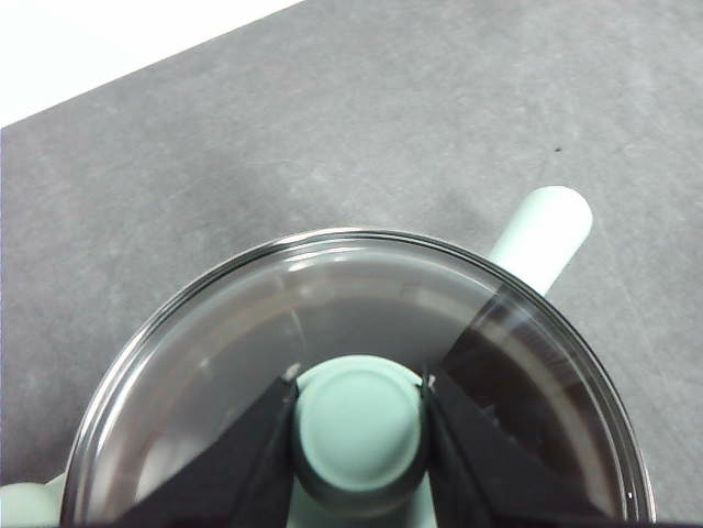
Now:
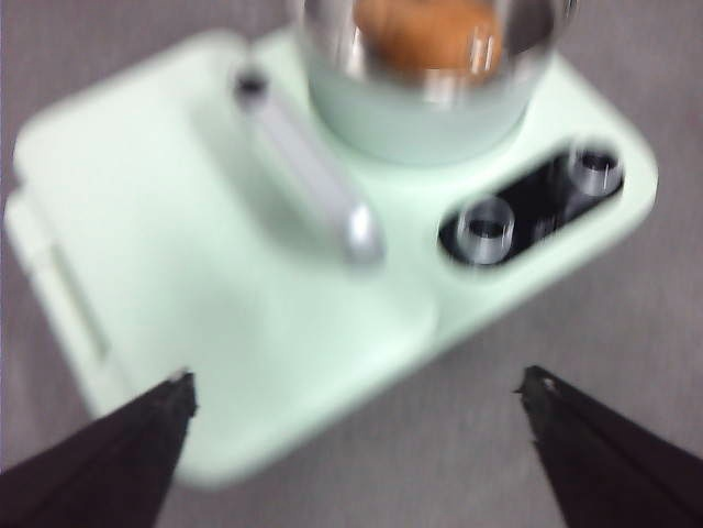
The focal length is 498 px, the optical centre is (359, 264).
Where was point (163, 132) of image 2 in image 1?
out of view
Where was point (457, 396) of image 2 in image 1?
out of view
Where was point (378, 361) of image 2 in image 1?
out of view
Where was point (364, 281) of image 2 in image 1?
out of view
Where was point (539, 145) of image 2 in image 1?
out of view
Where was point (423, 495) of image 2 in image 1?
out of view
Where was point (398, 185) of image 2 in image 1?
out of view
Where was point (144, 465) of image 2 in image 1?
on the gripper
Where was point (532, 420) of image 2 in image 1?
on the gripper
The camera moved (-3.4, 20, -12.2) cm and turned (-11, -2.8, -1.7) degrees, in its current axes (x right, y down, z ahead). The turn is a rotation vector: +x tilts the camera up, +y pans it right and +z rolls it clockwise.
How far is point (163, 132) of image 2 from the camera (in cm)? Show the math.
Same point in image 1: out of view, so can't triangulate
Depth ≈ 30.8 cm
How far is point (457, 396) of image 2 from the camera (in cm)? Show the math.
Same point in image 1: out of view, so can't triangulate
Depth ≈ 33.4 cm
